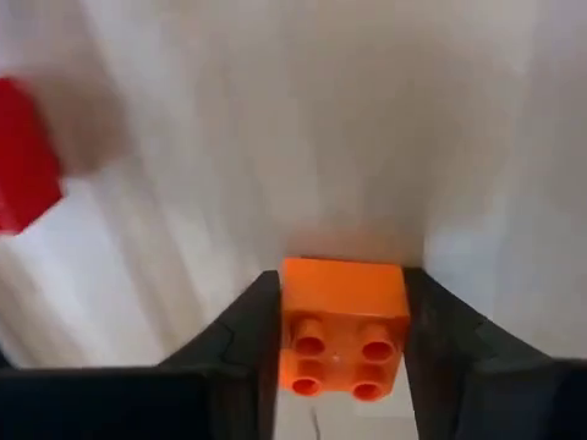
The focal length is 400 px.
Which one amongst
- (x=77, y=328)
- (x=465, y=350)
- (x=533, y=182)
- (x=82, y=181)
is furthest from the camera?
(x=77, y=328)

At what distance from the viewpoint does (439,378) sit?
0.234ft

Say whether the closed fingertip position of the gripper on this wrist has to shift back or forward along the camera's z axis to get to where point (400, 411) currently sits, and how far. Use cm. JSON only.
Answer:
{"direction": "forward", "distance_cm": 2.8}

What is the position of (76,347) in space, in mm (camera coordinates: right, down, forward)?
(-81, 48, 149)

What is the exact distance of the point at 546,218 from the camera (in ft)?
0.295

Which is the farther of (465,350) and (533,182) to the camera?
(533,182)

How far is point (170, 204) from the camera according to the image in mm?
105

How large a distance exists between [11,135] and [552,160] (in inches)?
4.61

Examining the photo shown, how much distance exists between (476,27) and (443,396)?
2.66 inches

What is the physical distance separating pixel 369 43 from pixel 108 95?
2.35 inches

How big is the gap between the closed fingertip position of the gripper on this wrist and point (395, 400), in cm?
5.4

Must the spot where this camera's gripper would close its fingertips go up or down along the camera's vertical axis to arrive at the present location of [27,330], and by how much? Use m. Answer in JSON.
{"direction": "down", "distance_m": 0.021}

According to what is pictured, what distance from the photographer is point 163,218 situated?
10.8 cm

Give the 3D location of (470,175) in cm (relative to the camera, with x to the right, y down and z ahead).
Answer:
(3.9, -1.0, 8.7)

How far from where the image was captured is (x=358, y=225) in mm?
99

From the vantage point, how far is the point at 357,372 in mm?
98

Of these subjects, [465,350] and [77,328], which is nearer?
[465,350]

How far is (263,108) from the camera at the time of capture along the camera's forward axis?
0.286 feet

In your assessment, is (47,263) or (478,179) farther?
(47,263)

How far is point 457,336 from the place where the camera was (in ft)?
0.224

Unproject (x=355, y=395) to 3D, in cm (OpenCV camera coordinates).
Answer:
(1.6, 4.4, 9.9)

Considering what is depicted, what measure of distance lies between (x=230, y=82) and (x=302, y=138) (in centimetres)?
2.0

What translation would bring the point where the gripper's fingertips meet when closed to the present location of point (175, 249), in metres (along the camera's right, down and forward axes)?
(-0.046, -0.011, 0.005)

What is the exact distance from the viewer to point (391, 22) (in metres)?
0.074

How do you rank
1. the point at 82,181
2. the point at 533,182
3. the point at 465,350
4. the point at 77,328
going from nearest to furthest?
the point at 465,350
the point at 533,182
the point at 82,181
the point at 77,328

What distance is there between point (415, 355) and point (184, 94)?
0.076m

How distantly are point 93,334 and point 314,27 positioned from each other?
0.127 meters
